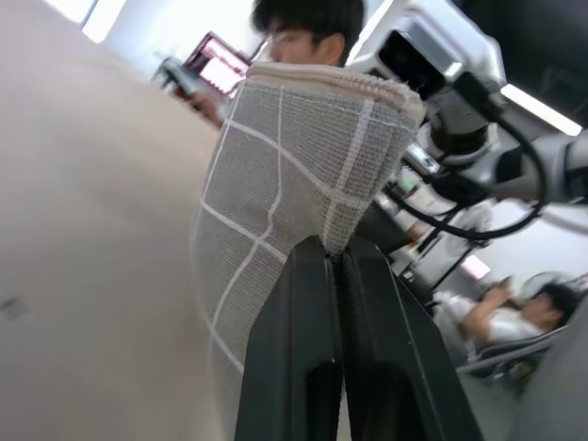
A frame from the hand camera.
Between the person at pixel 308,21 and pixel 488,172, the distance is 640 mm.
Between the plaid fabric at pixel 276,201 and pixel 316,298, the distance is 58 mm.
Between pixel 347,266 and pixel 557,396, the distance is 224 mm.
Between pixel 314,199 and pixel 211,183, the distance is 76 mm.
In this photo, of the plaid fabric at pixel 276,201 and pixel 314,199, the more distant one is the plaid fabric at pixel 276,201.
